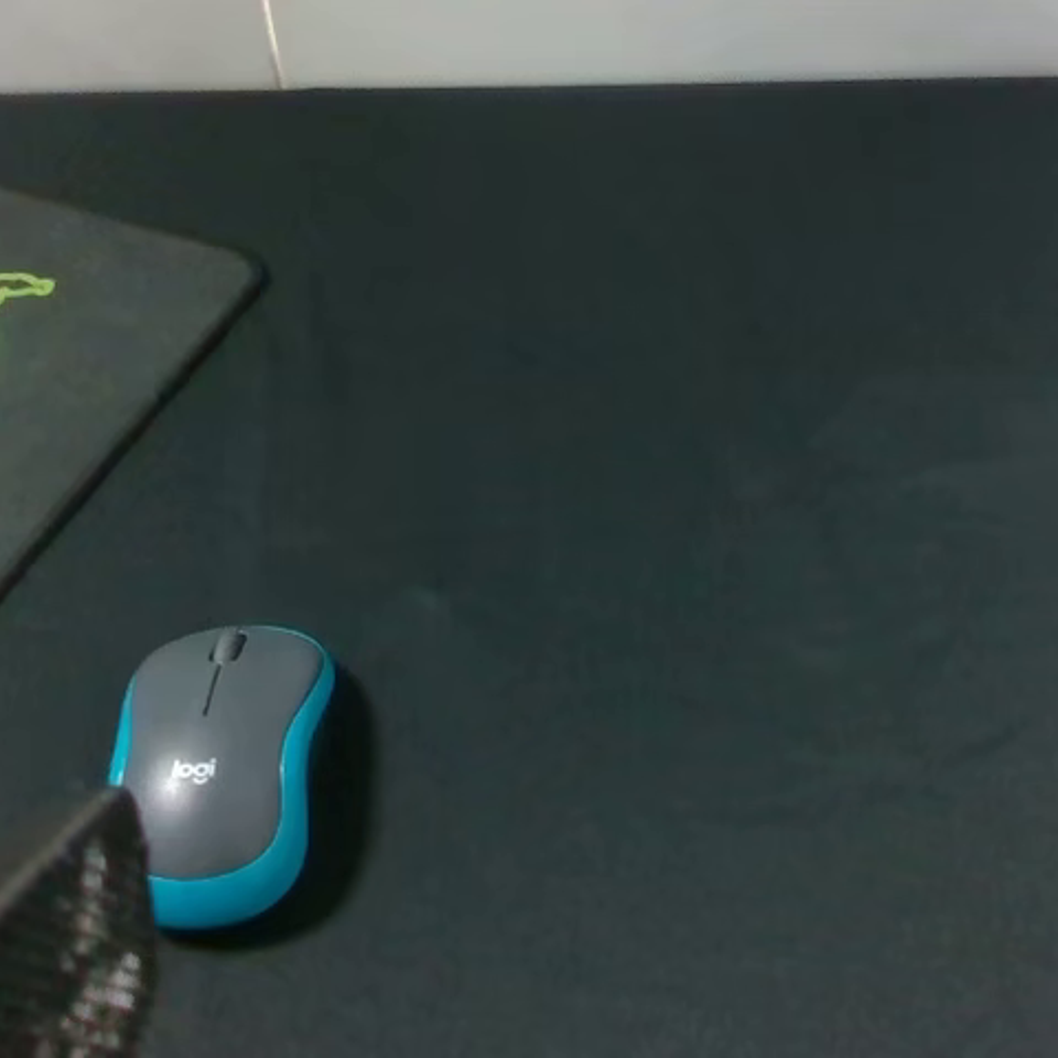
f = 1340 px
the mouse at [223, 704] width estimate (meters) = 0.054
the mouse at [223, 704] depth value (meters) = 0.378
